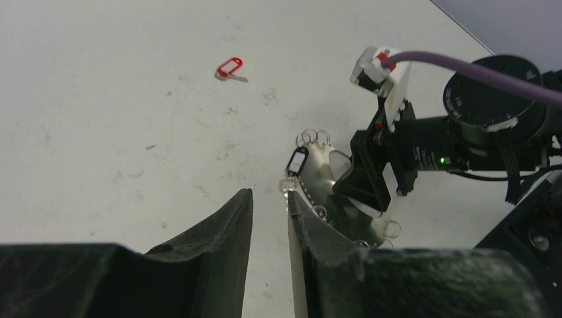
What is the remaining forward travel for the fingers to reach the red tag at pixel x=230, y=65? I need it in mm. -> Approx. 339mm.
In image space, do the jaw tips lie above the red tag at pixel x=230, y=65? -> No.
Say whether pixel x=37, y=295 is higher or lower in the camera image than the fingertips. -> Lower.
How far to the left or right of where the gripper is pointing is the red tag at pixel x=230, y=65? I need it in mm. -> 79mm left.
